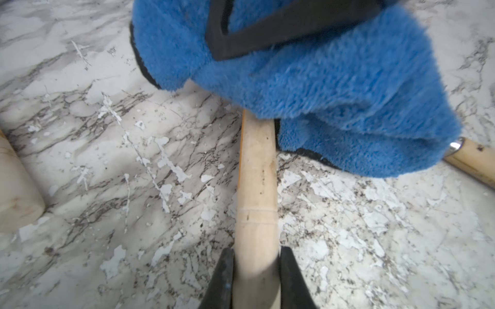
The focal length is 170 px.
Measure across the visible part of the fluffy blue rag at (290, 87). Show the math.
Real size: about 13.1 cm
Endpoints: (159, 84), (443, 92)
Size in pixels = sqrt((443 - 159)^2 + (92 - 84)^2) = 284 px
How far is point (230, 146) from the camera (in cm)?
14.4
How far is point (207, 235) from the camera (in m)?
0.116
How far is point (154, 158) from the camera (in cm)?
13.6
